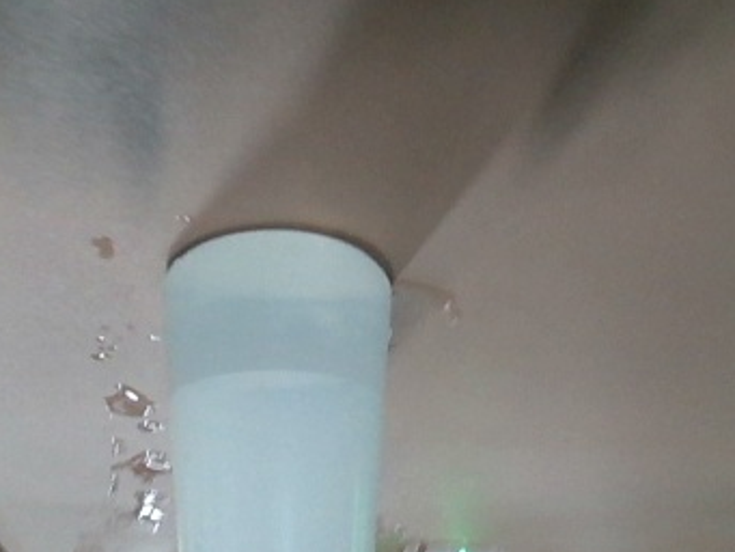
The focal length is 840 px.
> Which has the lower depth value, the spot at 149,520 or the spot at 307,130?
The spot at 307,130.
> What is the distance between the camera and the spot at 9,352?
Approx. 0.303 m.
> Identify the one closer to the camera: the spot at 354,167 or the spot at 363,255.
The spot at 354,167.
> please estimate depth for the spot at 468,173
Approx. 0.215 m.
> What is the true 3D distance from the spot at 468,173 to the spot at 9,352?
Approx. 0.189 m.
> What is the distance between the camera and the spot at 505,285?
Approx. 0.272 m.
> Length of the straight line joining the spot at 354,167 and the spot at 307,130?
Approx. 0.019 m.
